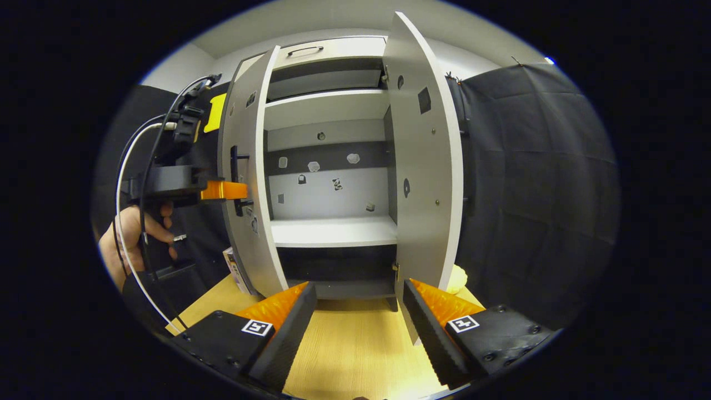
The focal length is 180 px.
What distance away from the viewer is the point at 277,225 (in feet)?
2.07

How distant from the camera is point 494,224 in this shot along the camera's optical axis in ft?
2.75

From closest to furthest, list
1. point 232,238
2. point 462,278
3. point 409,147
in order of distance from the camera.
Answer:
point 409,147, point 232,238, point 462,278

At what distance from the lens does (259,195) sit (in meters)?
0.24

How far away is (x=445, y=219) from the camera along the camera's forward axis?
19.1cm

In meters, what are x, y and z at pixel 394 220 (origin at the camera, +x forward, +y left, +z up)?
(0.623, -0.132, -0.066)

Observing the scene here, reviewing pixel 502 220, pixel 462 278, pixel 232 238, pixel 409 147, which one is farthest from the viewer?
pixel 502 220

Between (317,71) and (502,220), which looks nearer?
(317,71)

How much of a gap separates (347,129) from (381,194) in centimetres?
33.3

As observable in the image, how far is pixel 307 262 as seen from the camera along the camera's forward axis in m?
0.71

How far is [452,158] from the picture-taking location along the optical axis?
0.16 metres

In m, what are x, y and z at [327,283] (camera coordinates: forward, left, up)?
(0.560, 0.103, -0.313)

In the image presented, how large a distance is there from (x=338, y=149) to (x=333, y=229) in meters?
0.36

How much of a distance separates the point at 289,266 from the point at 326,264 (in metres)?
0.16

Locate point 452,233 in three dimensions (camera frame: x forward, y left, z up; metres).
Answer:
(0.182, -0.110, -0.038)

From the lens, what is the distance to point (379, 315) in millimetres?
502

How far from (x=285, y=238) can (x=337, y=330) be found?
0.38 metres

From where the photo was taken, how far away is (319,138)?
672 mm

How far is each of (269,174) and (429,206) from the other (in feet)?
2.25

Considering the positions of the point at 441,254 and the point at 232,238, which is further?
the point at 232,238

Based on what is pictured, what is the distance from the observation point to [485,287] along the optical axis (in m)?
0.85
